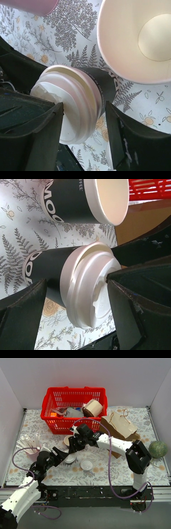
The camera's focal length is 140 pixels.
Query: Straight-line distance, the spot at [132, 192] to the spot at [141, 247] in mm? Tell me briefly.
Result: About 226 mm apart.
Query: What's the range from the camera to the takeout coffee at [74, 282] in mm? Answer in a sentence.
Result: It's roughly 126 mm from the lens.
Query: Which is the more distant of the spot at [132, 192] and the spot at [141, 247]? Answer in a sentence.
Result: The spot at [132, 192] is deeper.
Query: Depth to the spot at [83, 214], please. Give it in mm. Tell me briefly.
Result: About 173 mm.
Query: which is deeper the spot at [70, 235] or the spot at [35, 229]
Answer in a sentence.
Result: The farther one is the spot at [70, 235].
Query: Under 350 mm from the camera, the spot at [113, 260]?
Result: yes
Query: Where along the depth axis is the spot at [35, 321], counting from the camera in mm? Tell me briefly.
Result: Estimated at 111 mm.
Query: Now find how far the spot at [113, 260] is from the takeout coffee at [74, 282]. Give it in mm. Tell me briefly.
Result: Close to 50 mm.
